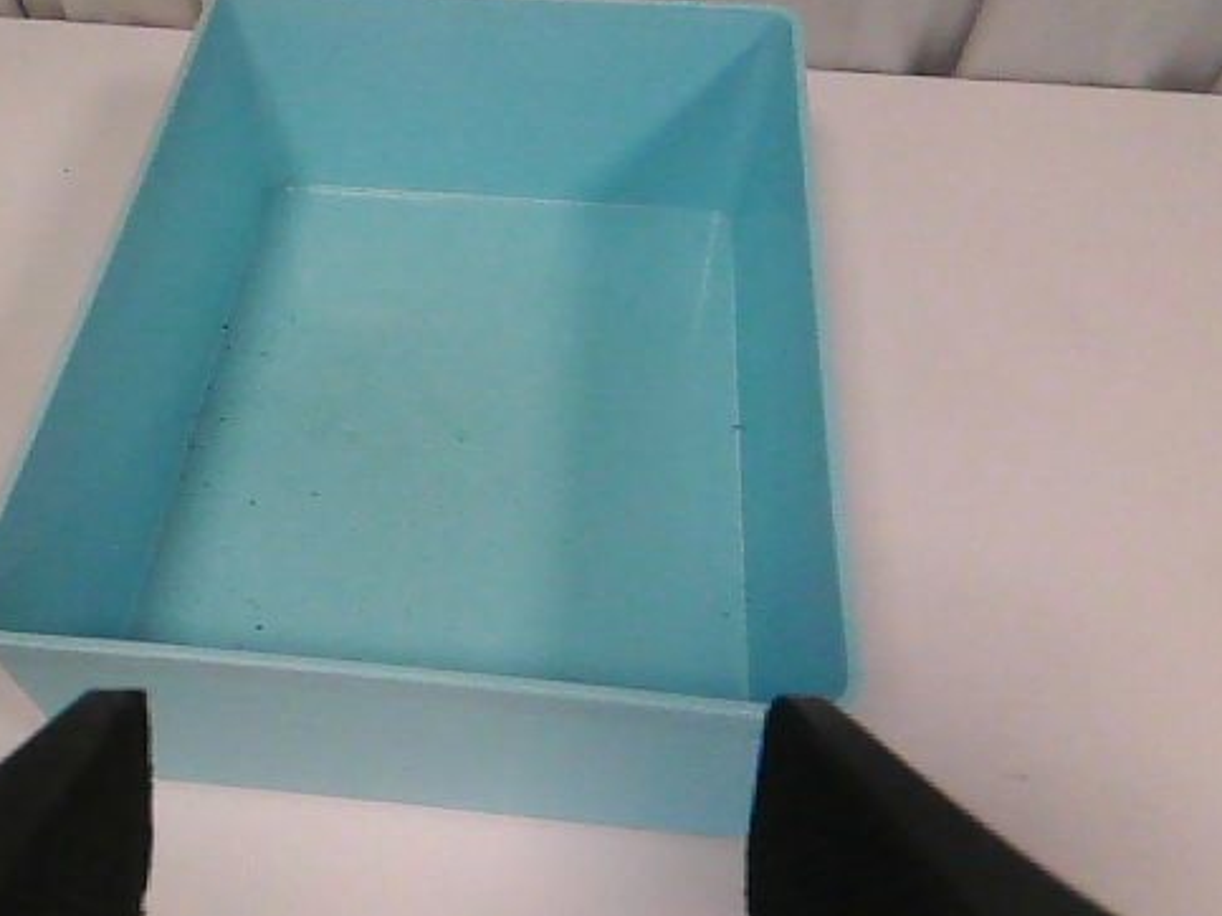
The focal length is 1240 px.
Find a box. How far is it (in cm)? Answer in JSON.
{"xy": [421, 471], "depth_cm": 48.3}
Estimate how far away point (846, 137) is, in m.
0.602
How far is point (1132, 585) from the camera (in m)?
0.455
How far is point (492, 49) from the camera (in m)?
0.518
